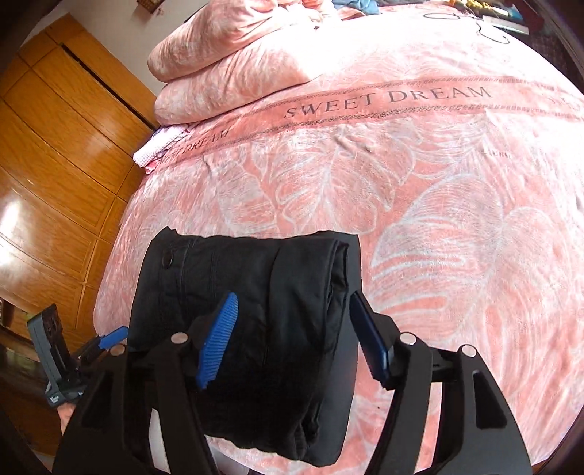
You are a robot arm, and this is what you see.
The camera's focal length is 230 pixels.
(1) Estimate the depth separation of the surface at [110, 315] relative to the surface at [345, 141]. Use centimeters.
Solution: ~15.2 cm.
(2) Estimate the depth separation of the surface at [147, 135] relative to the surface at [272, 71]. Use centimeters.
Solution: ~124.0 cm.
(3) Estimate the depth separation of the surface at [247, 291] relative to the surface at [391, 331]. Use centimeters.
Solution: ~10.2 cm.
